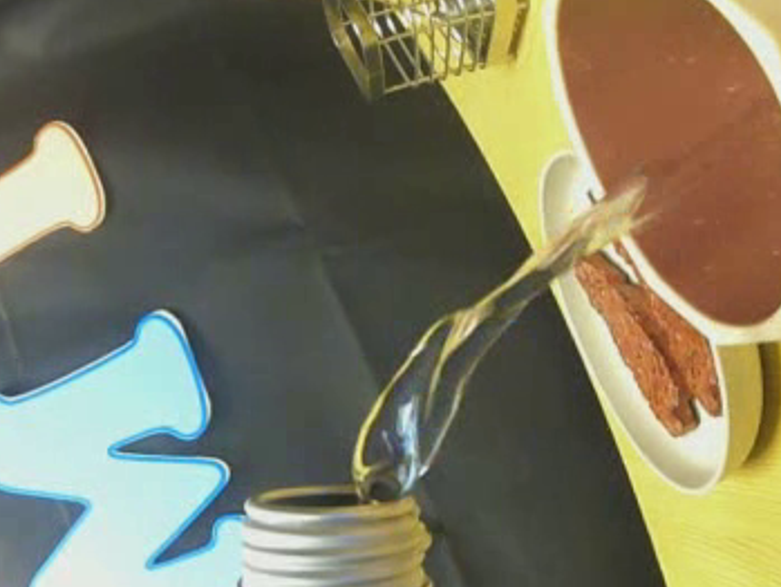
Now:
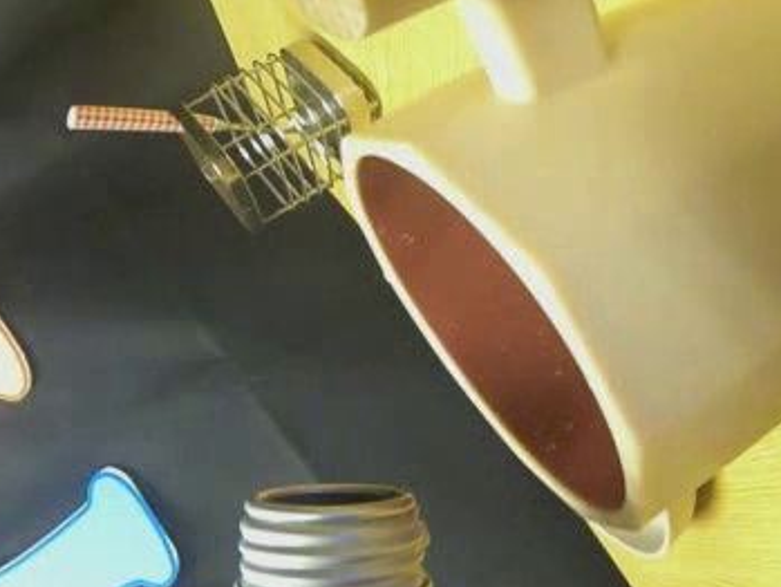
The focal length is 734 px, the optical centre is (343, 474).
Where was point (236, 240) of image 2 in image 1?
[340, 117]
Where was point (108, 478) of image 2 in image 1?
[159, 321]
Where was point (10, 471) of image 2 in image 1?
[61, 298]
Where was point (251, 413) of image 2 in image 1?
[317, 284]
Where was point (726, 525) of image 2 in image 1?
[775, 477]
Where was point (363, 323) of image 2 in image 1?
[454, 220]
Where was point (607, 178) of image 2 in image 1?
out of view
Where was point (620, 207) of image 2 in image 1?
out of view
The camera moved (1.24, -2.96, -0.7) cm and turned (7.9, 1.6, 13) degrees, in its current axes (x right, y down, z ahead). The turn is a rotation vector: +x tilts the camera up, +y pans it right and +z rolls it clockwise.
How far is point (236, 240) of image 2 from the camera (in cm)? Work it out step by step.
In image 1: (340, 117)
Lens distortion: too large to triangulate
Estimated depth ≈ 69.3 cm
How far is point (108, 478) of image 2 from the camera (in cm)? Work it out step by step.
In image 1: (159, 321)
Lens distortion: too large to triangulate
Estimated depth ≈ 70.0 cm
